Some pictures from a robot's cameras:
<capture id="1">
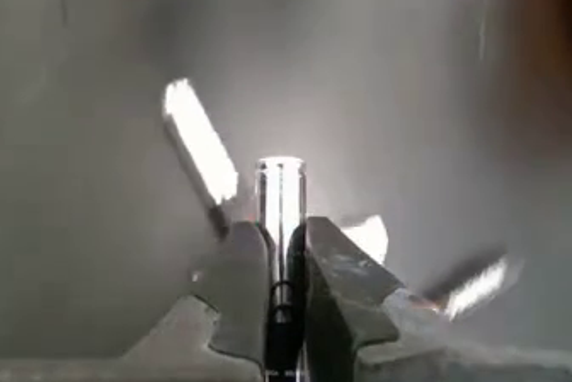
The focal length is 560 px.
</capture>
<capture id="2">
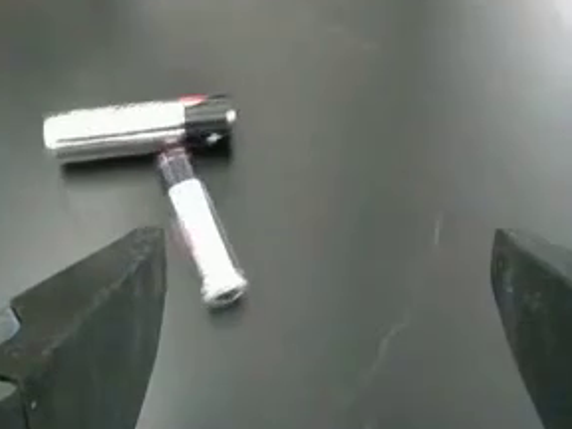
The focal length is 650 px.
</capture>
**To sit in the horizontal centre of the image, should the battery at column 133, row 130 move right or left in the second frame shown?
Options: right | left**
right

